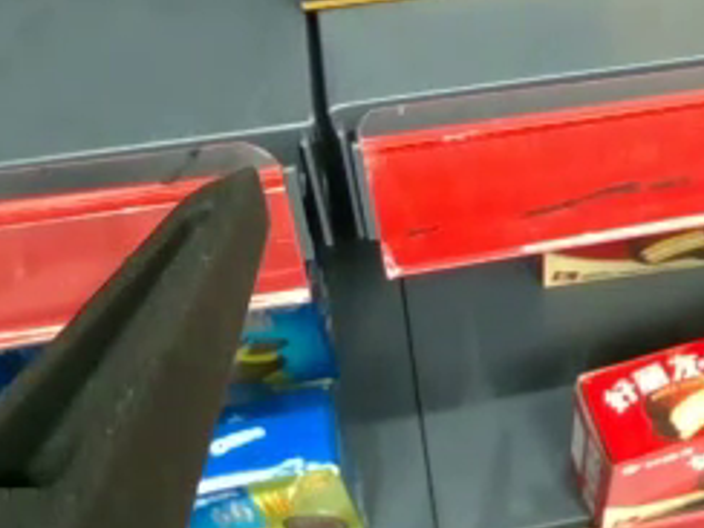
farther object (the spot at (644,301) | the spot at (581,396)): The spot at (644,301)
estimated depth of the spot at (621,344): 58.3 cm
the spot at (546,393) range from camera: 57.7 cm
the spot at (116,523) camera distance: 8.4 cm
distance the spot at (621,344) to the spot at (581,396): 12.0 cm
the spot at (99,33) distance to camera: 24.6 cm
measured distance the spot at (546,393) to the spot at (116,523): 51.6 cm
